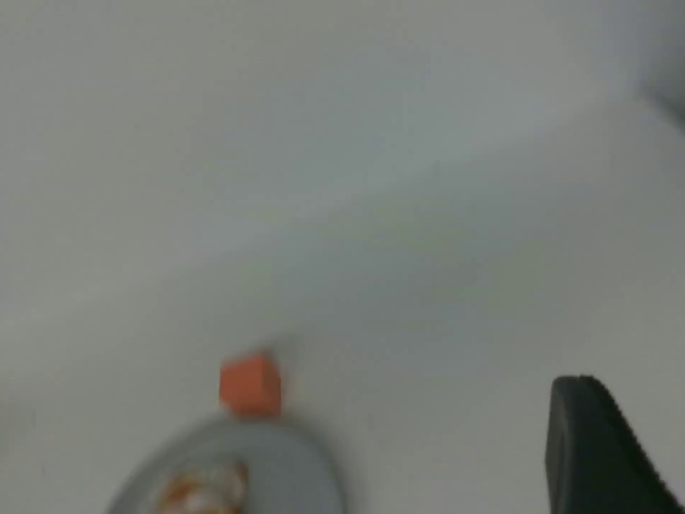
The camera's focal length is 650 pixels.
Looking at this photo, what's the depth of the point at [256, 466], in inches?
Looks like 18.8 in.
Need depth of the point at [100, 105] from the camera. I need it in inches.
Depth: 20.1 in.
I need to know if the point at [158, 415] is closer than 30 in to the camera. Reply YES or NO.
YES
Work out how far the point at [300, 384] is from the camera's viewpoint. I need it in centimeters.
The point at [300, 384] sits about 51.2 cm away.
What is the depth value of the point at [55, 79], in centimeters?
Approximately 48.8 cm.
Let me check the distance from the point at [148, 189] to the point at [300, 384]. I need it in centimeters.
About 21.7 cm.
